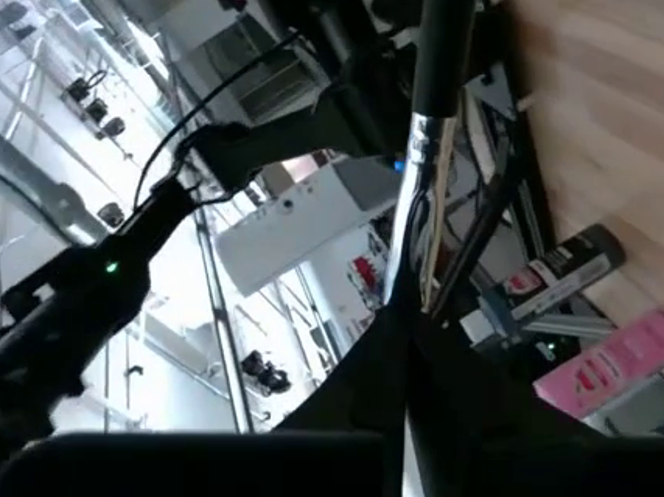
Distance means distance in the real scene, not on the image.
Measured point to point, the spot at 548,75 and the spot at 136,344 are 147.1 inches apart.
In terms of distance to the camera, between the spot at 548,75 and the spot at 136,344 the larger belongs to the spot at 136,344.
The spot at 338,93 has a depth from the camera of 17.0 inches.
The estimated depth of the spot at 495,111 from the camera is 19.2 inches.
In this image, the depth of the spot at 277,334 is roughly 172.0 inches.
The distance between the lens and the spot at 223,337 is 151.5 inches.
